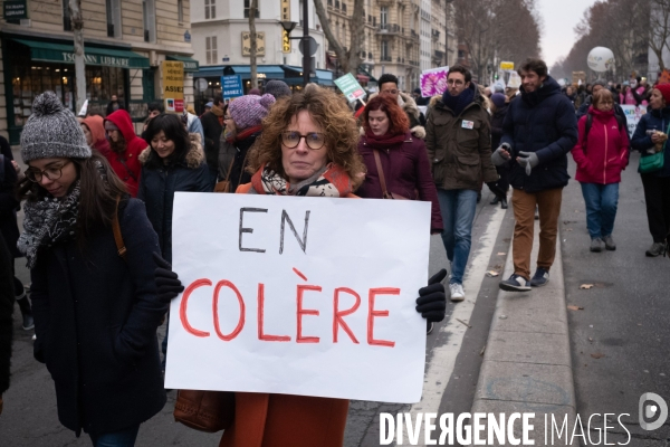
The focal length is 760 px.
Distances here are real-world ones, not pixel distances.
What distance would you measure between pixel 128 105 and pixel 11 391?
27223mm

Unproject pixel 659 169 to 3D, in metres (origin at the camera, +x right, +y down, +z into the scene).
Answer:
(3.56, -0.59, 8.31)

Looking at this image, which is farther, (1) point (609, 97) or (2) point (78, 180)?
(1) point (609, 97)

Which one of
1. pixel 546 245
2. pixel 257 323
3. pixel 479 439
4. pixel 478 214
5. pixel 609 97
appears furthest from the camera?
pixel 478 214

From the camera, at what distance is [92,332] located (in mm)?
2662

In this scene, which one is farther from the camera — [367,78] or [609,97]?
[367,78]

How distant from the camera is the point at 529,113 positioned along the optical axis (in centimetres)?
658

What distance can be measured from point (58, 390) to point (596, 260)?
6697 mm

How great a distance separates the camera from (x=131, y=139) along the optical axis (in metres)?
6.10

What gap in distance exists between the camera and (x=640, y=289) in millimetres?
6977

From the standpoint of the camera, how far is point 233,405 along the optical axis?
258 centimetres

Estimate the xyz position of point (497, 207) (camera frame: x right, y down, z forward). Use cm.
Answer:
(268, -27, 1250)

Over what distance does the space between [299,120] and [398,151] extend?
2.99m

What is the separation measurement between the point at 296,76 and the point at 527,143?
40500 mm

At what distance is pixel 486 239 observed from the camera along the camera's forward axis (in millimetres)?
9688

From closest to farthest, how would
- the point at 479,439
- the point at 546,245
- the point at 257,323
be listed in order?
1. the point at 257,323
2. the point at 479,439
3. the point at 546,245

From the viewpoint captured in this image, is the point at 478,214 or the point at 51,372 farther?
the point at 478,214

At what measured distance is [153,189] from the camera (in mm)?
4930

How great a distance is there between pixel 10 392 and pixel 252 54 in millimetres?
26105

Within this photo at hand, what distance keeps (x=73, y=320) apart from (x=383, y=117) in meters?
3.17

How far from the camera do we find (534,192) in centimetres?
662

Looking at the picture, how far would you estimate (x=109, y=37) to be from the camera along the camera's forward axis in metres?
30.0

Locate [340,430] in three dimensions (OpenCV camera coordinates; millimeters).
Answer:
(17, 703, 2570)
